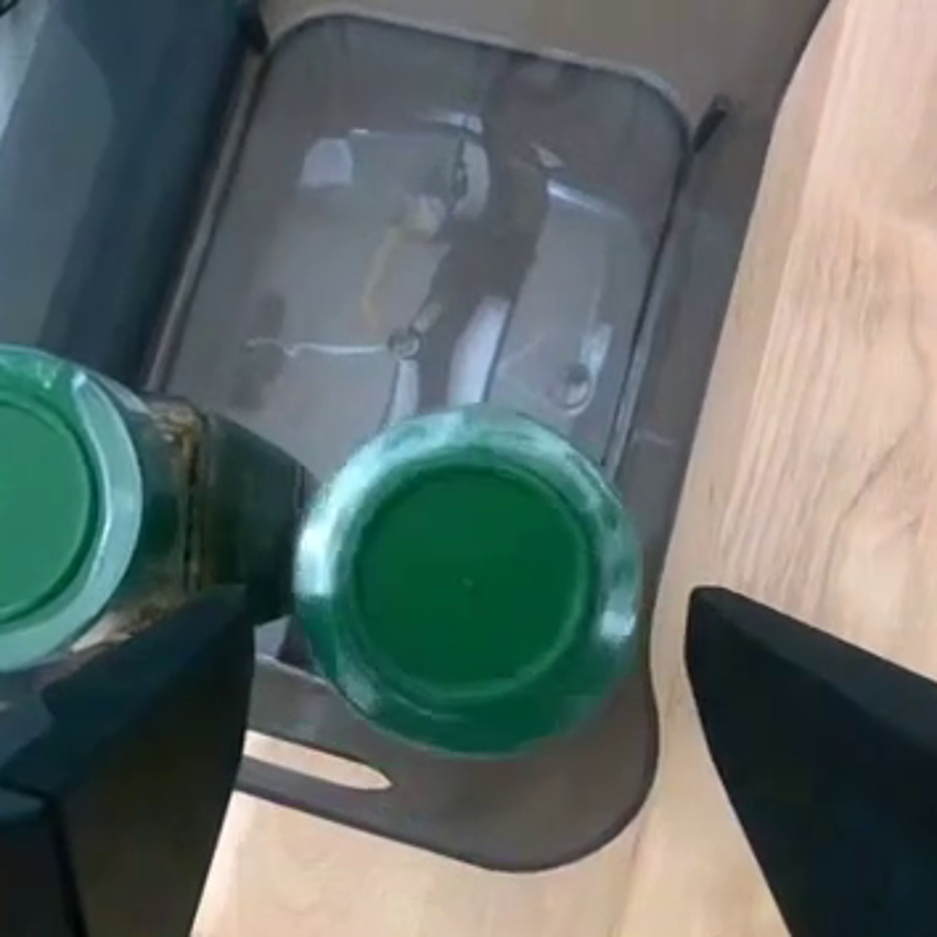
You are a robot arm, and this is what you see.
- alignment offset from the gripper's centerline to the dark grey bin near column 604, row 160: right 1.8 in and up 2.3 in
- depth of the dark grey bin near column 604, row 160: 9.0 in
